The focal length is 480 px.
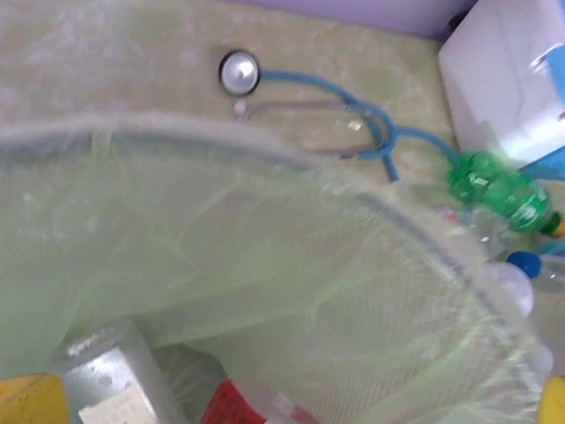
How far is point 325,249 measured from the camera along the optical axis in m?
0.174

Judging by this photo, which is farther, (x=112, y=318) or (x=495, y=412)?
(x=112, y=318)

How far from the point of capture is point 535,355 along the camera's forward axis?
15.6 cm

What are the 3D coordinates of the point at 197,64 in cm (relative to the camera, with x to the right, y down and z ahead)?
(-8.8, -15.3, 49.7)

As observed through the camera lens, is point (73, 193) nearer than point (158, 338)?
Yes

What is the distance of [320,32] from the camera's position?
1.880 ft

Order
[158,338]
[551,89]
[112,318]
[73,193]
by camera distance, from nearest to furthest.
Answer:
[73,193] < [112,318] < [158,338] < [551,89]

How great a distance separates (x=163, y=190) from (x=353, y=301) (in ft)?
0.282

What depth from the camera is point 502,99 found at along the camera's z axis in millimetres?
501

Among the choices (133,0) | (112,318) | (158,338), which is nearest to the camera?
(112,318)

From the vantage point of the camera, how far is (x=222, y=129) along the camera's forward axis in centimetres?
14.3

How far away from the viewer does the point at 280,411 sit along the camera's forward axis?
25.7cm

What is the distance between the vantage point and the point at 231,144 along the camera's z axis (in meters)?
0.143

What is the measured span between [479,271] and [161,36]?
43.5cm

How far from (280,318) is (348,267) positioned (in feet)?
0.231

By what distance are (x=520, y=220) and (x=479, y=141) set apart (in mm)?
100

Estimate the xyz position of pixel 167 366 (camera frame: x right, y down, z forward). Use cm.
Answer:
(-8.9, 11.9, 36.5)

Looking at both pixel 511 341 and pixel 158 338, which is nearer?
pixel 511 341

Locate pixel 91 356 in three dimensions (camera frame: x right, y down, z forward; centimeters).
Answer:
(-11.6, 8.8, 28.7)

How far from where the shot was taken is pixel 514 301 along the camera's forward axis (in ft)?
0.529

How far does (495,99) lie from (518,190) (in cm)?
10.2

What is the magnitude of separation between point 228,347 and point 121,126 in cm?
21.3

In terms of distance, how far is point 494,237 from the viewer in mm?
488
